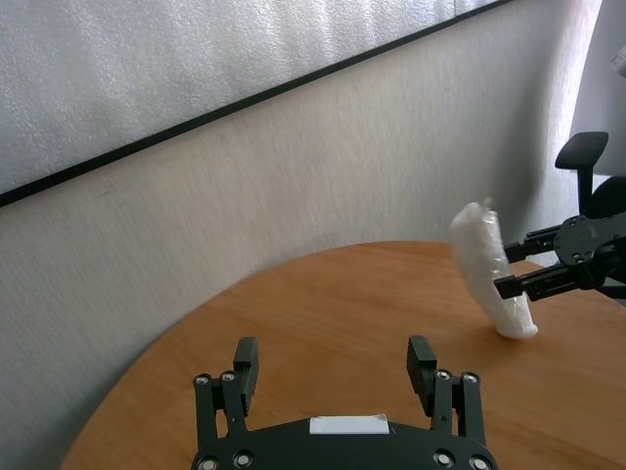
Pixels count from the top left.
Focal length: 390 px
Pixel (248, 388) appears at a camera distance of 5.8 inches.
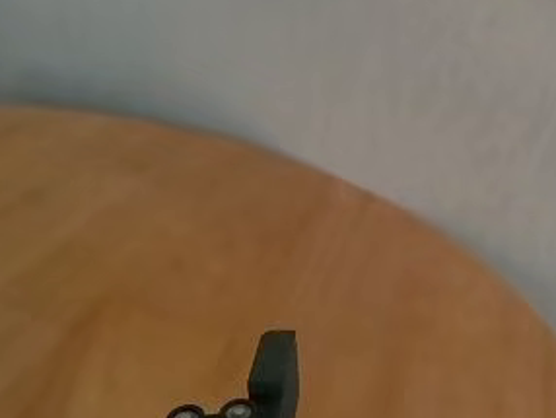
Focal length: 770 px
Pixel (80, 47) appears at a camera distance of 29.6 inches.
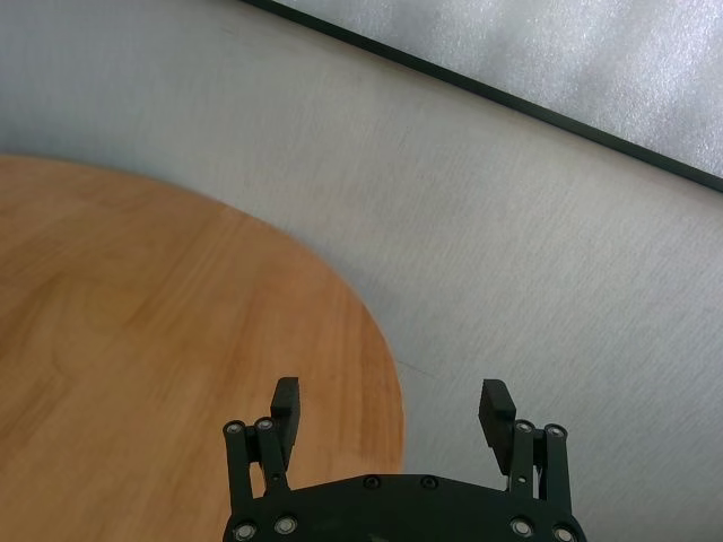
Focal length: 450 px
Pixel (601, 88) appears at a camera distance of 16.4 inches.
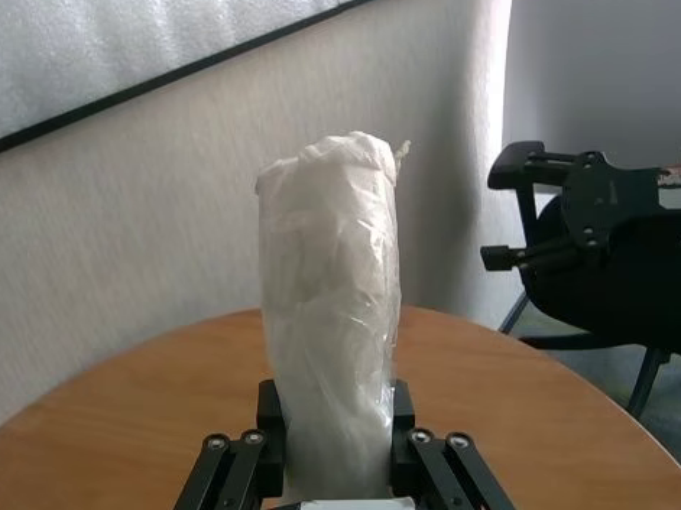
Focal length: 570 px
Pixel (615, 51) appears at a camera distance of 44.8 inches.
